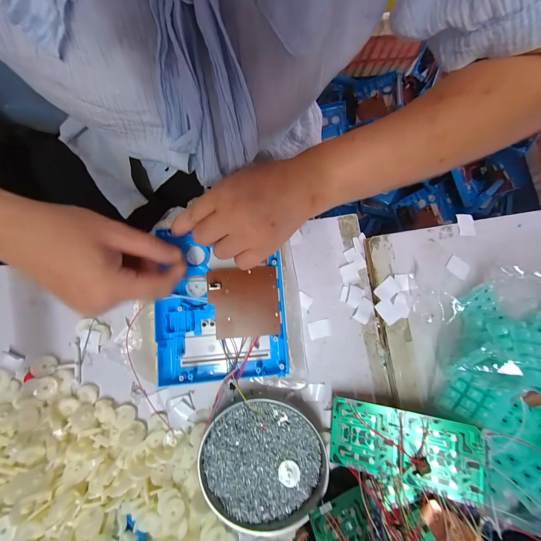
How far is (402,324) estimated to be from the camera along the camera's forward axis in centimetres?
29.8

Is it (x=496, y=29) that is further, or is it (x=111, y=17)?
(x=496, y=29)

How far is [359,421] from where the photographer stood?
0.272m

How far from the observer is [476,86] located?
0.628ft

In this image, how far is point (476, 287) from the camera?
0.297 metres

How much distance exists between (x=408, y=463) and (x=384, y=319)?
0.148 meters

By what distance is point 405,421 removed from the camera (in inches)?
10.23

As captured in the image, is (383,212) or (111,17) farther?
(383,212)

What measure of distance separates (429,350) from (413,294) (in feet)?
0.234

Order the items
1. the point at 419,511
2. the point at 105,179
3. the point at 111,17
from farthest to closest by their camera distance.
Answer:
1. the point at 105,179
2. the point at 419,511
3. the point at 111,17

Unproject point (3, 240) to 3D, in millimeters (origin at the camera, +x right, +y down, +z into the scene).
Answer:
(-176, -20, 160)

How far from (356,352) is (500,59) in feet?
0.971

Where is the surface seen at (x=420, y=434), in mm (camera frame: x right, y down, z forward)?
(157, 172, 255)

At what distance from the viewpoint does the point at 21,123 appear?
642 millimetres

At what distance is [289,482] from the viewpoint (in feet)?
0.886

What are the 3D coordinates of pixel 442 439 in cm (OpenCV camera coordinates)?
(17.6, 17.2, 24.8)

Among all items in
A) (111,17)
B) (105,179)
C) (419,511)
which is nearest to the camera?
(111,17)

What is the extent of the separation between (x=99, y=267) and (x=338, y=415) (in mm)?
282

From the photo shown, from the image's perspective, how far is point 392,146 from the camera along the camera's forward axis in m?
0.210

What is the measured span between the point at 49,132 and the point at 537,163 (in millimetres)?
1498

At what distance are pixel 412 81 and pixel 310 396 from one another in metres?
0.837

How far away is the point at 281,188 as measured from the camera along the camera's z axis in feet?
0.708

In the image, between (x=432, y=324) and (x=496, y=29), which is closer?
(x=496, y=29)
